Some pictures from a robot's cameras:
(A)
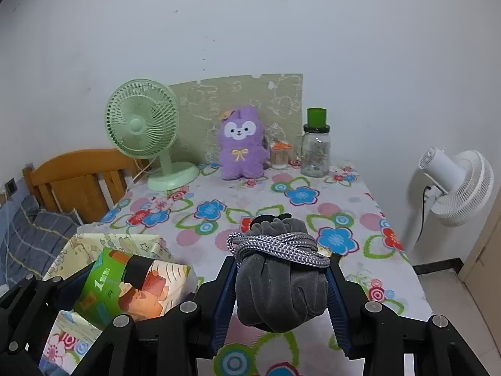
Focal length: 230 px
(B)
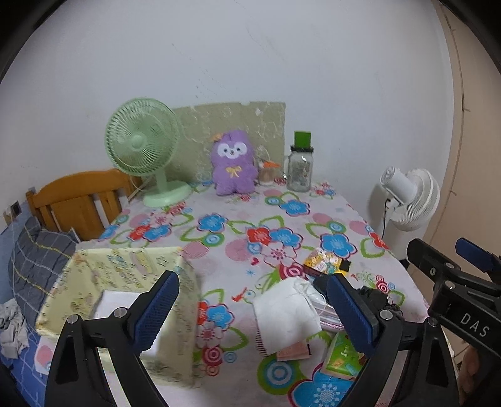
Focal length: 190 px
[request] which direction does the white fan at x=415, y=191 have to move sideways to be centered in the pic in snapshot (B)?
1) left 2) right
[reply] 1
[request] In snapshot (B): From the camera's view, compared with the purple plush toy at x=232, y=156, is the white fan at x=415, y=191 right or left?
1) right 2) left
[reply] 1
